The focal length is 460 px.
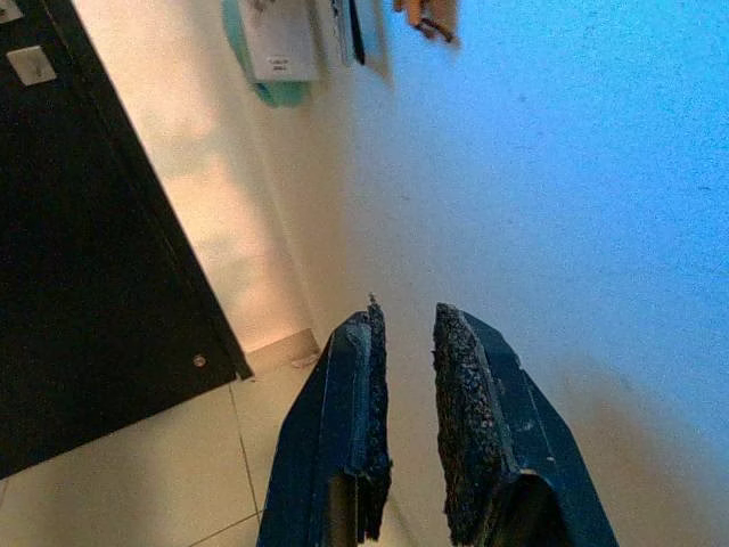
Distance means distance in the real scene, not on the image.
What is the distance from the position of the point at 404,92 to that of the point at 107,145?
0.75m

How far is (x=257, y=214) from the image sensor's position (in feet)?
3.13

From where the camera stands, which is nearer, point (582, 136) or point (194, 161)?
point (582, 136)

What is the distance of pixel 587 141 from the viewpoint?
16.5 cm

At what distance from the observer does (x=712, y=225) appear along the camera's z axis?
0.428 ft

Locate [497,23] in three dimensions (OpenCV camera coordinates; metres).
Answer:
(0.056, -0.100, 0.187)

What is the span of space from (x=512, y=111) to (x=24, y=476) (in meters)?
1.26

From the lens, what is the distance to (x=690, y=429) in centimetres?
16.5

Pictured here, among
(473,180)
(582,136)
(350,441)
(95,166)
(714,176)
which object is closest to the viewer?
(350,441)

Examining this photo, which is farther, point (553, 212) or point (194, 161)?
point (194, 161)

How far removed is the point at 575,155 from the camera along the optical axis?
173 millimetres

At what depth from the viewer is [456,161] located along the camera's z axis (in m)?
0.26

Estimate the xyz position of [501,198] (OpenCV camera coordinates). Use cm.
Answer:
(7.1, -3.5, 23.2)

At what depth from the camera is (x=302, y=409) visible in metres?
0.08

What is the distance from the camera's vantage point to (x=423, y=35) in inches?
9.65

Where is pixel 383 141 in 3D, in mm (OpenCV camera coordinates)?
(17, -100, 364)

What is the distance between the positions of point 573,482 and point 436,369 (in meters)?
0.04

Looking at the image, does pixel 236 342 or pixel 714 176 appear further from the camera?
pixel 236 342

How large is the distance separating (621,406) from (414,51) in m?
0.21

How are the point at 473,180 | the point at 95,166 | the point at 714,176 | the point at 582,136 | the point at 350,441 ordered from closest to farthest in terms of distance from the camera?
the point at 350,441 < the point at 714,176 < the point at 582,136 < the point at 473,180 < the point at 95,166

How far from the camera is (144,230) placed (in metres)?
0.93

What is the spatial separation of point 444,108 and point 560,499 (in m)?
0.23

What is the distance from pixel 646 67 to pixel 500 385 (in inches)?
4.39
